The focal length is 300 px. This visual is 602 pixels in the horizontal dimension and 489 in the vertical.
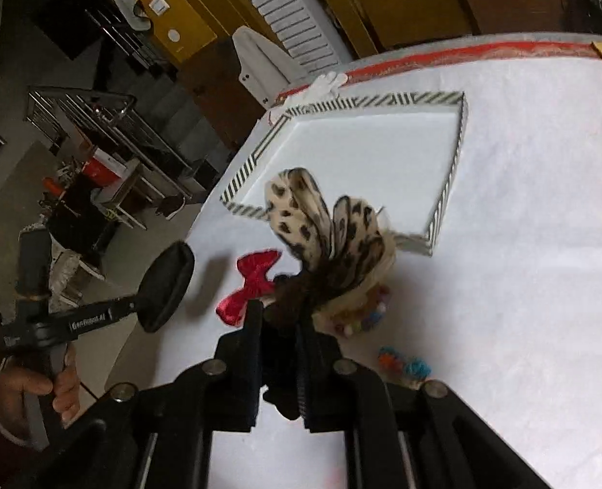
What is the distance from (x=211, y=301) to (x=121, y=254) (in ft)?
9.18

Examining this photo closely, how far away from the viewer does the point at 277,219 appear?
138 mm

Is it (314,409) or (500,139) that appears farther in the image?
(500,139)

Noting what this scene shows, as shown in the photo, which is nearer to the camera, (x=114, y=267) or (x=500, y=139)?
(x=500, y=139)

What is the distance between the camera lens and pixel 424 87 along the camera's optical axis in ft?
1.34

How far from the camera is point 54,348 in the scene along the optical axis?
0.17 meters

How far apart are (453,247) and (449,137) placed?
15.9cm

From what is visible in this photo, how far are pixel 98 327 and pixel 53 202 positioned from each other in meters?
3.58

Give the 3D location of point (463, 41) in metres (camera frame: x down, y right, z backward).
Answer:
(-0.397, 0.340, -0.428)

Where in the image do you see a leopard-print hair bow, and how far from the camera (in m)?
(325, 231), 0.135 m

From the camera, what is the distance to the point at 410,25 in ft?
2.44

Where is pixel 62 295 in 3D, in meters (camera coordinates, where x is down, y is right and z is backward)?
(0.564, -2.448, -2.315)

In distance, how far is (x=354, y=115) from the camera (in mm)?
435

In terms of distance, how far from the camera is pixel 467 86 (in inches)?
14.09

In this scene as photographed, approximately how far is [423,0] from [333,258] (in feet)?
3.27

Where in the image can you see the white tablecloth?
(528, 288)

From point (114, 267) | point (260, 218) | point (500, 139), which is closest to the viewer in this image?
point (500, 139)

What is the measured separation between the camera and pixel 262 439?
0.24 meters

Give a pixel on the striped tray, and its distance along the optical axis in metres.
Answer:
(450, 172), 0.278 metres

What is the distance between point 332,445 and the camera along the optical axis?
21.1 centimetres
